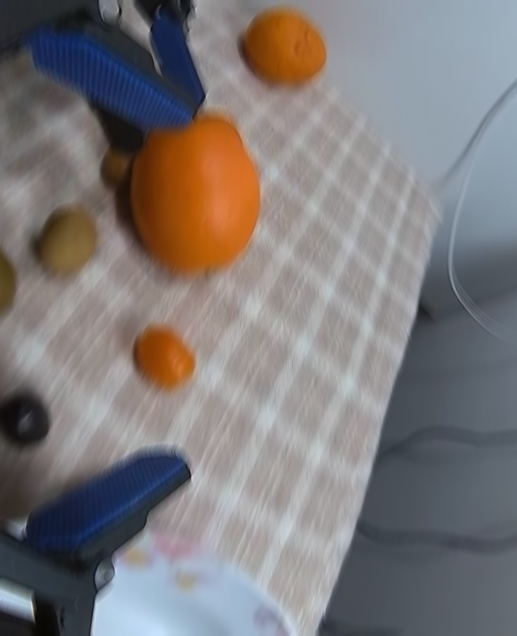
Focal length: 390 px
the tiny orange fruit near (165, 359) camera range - 167 mm
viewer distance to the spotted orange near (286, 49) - 255 mm
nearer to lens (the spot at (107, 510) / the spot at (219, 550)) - the spot at (107, 510)
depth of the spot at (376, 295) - 280 mm
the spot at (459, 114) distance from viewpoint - 308 mm
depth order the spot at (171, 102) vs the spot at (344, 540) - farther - the spot at (344, 540)
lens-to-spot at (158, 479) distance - 96 mm
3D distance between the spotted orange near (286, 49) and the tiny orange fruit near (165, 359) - 252 mm
